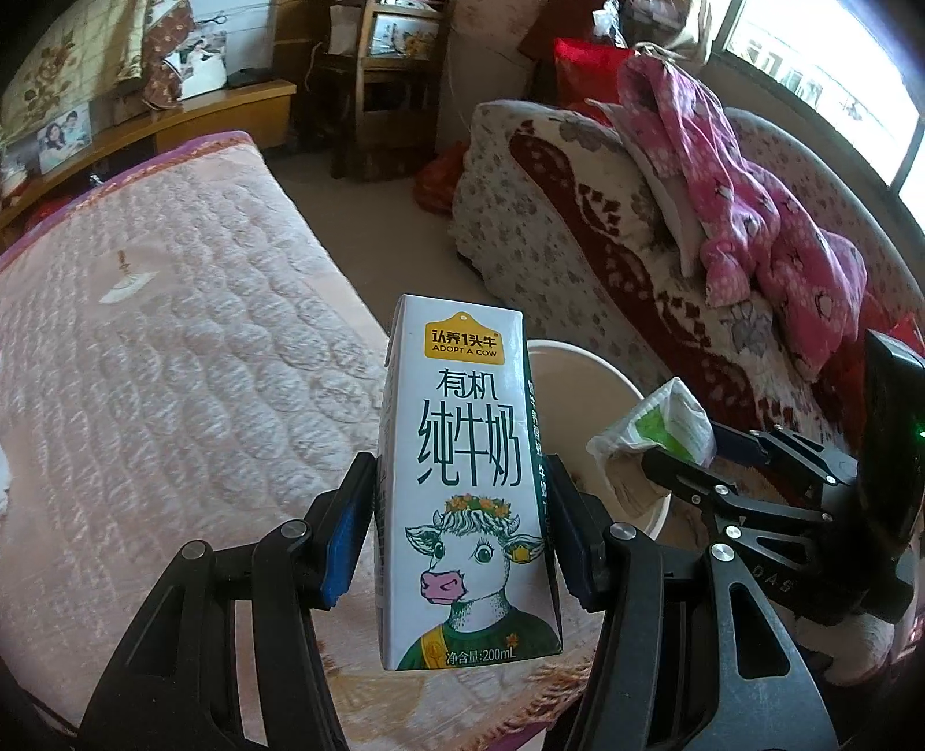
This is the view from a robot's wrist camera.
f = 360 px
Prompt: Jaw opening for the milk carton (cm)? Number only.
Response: 4.6

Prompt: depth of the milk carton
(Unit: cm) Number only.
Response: 7.8

